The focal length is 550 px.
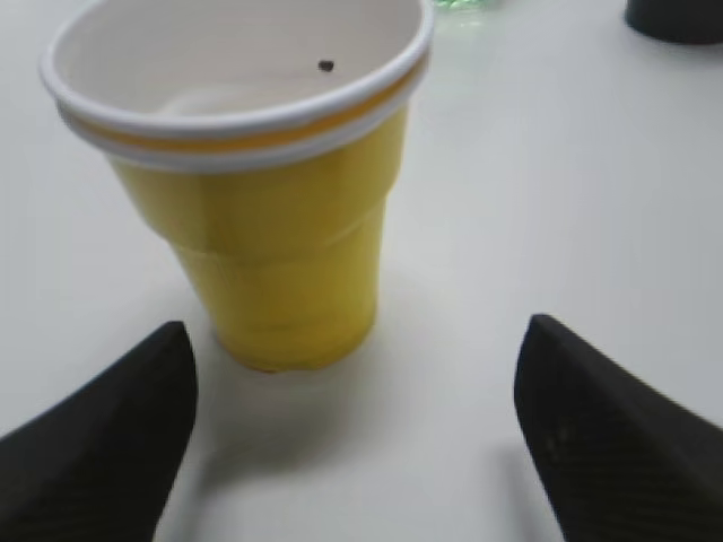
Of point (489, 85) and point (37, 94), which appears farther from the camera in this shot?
point (37, 94)

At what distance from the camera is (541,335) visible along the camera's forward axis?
0.360ft

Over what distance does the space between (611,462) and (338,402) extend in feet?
0.228

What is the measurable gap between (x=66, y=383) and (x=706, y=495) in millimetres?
150

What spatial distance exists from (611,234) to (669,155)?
5.0 centimetres

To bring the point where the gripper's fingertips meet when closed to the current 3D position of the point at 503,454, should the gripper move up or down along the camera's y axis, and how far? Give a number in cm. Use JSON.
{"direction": "down", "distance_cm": 2.0}

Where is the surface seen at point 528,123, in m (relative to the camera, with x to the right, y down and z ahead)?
(0.065, -0.050, 0.220)

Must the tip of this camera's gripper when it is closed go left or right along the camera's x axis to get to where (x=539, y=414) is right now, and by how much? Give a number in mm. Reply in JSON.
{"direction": "right", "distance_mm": 36}

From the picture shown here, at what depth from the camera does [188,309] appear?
0.166 meters

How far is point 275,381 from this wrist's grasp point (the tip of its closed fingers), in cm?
3.4

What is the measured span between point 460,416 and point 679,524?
66mm

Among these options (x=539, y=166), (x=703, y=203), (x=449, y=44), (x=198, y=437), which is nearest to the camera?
(x=198, y=437)

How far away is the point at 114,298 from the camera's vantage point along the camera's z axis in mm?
173

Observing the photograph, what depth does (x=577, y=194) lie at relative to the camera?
0.184 meters

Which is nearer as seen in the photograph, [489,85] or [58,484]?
[58,484]

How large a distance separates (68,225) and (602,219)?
0.183 m

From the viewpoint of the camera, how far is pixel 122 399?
0.285 ft

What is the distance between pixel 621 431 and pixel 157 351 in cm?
7.8

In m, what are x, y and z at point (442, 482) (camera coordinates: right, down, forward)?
(0.017, 0.051, 0.121)

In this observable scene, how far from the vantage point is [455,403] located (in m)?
0.133

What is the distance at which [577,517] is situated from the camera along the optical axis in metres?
0.096

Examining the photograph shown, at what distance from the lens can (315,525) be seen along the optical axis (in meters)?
0.118

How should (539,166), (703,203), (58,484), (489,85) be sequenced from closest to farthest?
(58,484) < (703,203) < (539,166) < (489,85)

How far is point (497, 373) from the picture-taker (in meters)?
0.138

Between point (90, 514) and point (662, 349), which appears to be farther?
point (662, 349)

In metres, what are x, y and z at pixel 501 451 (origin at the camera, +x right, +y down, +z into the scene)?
(0.031, 0.045, 0.125)

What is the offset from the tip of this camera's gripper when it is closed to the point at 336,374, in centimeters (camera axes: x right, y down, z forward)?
(-0.6, 0.7, 2.3)
